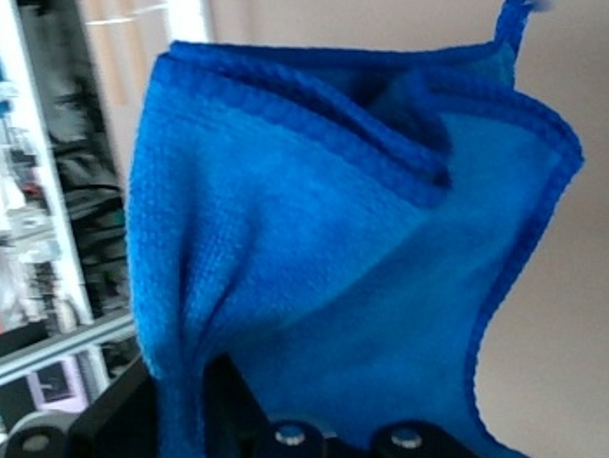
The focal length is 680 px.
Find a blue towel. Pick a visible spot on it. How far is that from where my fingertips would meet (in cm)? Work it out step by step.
Where the fingertips would meet: pixel (184, 382), depth ≈ 16.4 cm
Blue towel: pixel (341, 208), depth ≈ 13.6 cm
Ahead = object depth - fingertip depth = 13.6 - 16.4 = -2.8 cm
Right of the fingertips ≈ 3.4 cm
Down from the fingertips ≈ -4.5 cm
Total distance = √(ahead² + right² + down²) = √((-2.8)² + 3.4² + (-4.5)²) = 6.3 cm
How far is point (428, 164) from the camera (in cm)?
13.2
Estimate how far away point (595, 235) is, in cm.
44.6
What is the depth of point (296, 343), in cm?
15.0
